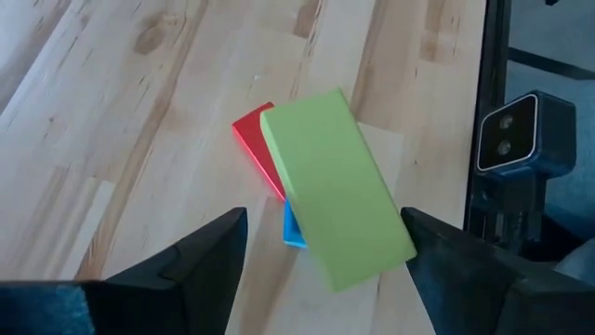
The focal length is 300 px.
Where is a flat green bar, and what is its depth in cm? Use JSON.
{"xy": [337, 186], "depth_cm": 9.4}
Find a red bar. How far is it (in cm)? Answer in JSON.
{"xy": [256, 145], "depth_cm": 19.0}
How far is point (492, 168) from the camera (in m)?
0.192
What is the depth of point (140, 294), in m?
0.045
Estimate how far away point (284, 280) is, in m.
0.185
